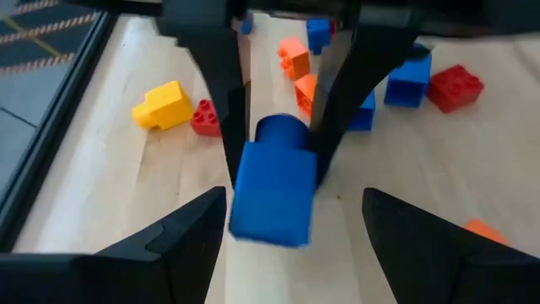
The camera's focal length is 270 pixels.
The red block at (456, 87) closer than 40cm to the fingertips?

yep

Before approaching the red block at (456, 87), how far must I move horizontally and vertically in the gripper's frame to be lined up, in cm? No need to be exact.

Shift 14cm right and 3cm up.

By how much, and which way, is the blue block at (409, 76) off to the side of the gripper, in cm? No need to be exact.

It's 10cm right.

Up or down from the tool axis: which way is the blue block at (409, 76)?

It's up.

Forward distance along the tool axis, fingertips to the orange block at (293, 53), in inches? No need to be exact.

8in forward.

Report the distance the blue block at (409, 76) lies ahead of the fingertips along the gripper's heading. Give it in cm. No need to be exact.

14cm in the pointing direction.

